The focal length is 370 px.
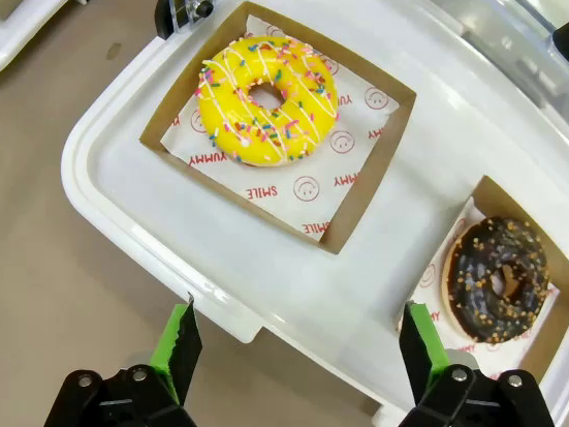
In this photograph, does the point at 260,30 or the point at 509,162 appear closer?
the point at 260,30

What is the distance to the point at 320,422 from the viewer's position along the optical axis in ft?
0.775

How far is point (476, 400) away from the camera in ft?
0.275

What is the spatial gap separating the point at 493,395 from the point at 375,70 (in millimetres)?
221

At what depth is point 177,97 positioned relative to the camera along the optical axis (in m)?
0.233

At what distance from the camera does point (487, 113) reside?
28.1 centimetres

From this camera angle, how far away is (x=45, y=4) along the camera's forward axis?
0.233 metres

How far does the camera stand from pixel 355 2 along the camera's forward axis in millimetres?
282

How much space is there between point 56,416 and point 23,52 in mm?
312

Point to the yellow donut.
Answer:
(267, 100)

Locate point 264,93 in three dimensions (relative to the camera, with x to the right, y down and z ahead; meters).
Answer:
(-0.014, -0.085, 0.255)

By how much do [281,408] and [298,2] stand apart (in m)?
0.310

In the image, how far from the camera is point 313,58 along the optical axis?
0.233 m

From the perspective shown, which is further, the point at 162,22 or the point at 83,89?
the point at 83,89

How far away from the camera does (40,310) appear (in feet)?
0.739

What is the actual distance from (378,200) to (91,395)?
0.219m

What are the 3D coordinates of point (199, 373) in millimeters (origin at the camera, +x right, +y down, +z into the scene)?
(-57, 108, 233)
